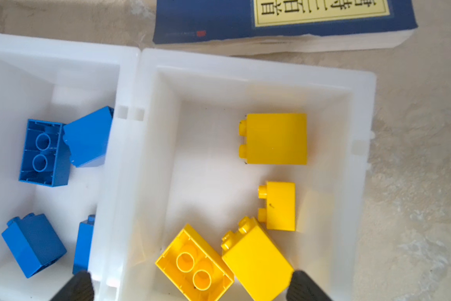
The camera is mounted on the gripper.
Suppose someone exchanges the positions of the blue lego seen at column 30, row 236 and the yellow lego seen at column 191, row 262; where would the blue lego seen at column 30, row 236 sit relative to the yellow lego seen at column 191, row 262 in the photo, right or left? -> right
Sweeping your eyes right to left across the picture, which one do you see second, the blue brick seen at column 87, row 132 or the yellow lego seen at column 191, row 262? -> the blue brick
